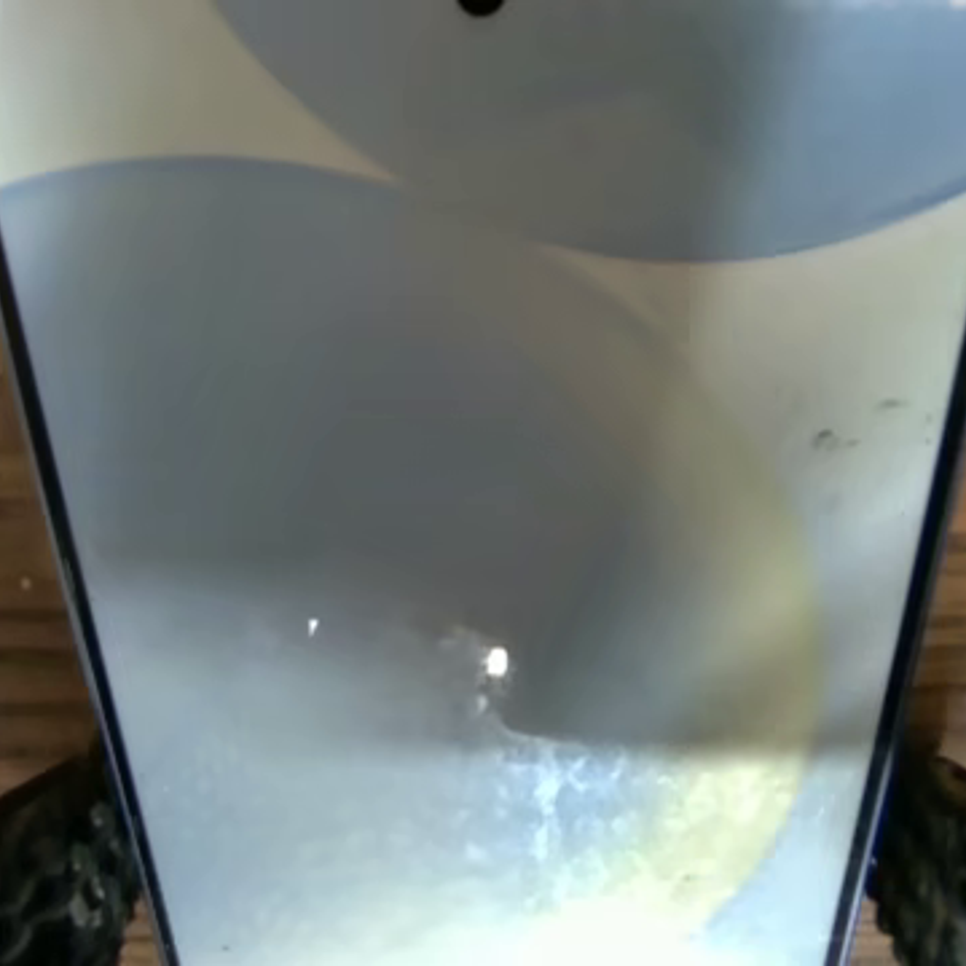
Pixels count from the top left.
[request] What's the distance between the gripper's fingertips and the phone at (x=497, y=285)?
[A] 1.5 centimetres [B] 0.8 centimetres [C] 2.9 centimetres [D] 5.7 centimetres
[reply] D
